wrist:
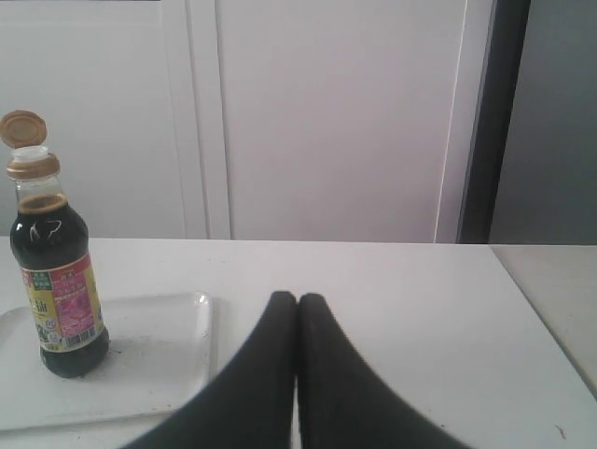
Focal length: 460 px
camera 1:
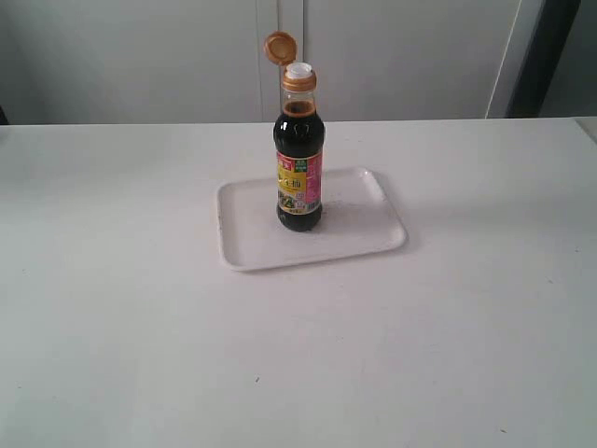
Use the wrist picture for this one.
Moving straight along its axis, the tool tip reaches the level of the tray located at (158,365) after 304 millimeters.
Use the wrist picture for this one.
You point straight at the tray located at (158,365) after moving 144 millimeters to the left and 260 millimeters down.
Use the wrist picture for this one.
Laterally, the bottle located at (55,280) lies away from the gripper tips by 221 millimeters to the left.
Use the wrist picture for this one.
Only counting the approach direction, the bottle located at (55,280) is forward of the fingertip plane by 281 millimeters.
